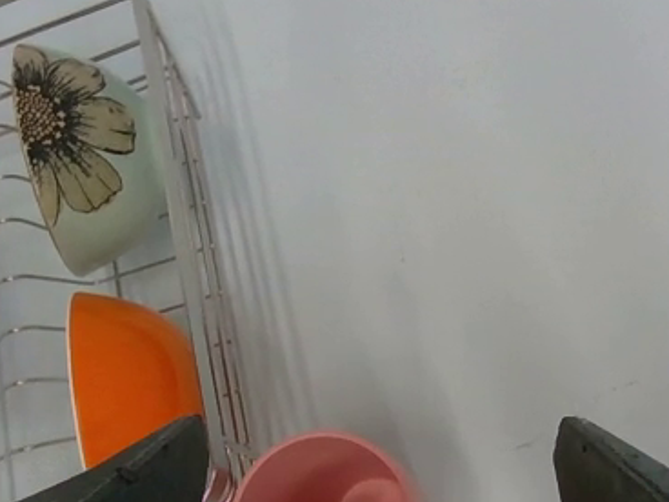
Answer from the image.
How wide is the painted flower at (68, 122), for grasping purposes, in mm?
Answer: 52 millimetres
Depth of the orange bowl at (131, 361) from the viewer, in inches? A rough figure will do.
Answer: 12 inches
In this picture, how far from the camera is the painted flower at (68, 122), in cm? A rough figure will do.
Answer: 33 centimetres
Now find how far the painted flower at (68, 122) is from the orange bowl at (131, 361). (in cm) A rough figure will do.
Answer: 12 centimetres
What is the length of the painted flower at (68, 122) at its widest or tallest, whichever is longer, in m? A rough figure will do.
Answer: 0.07 metres
